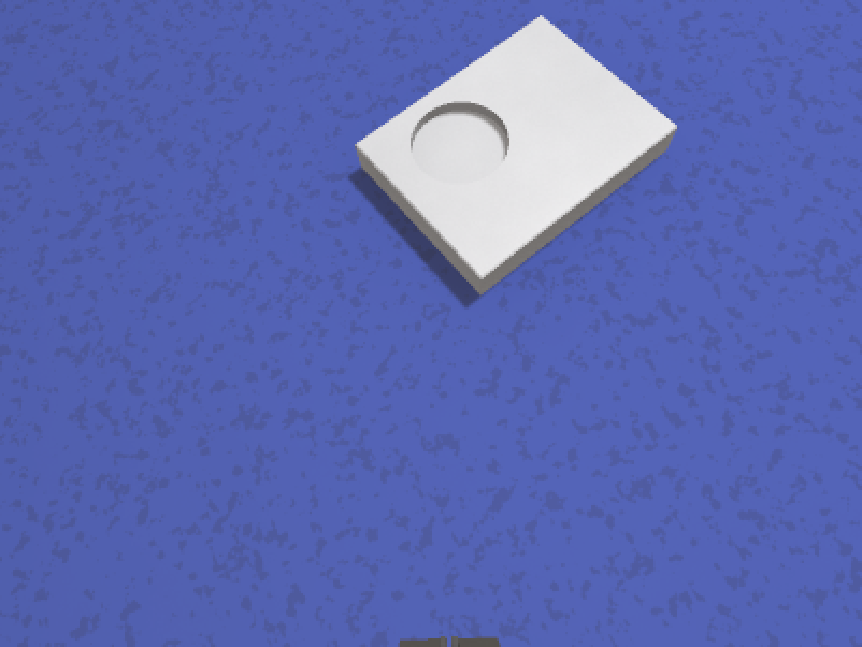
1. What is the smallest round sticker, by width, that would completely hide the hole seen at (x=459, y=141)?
0.030 m
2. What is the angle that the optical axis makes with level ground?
69°
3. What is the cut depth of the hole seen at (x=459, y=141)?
0.004 m
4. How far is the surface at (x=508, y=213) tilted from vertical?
90°
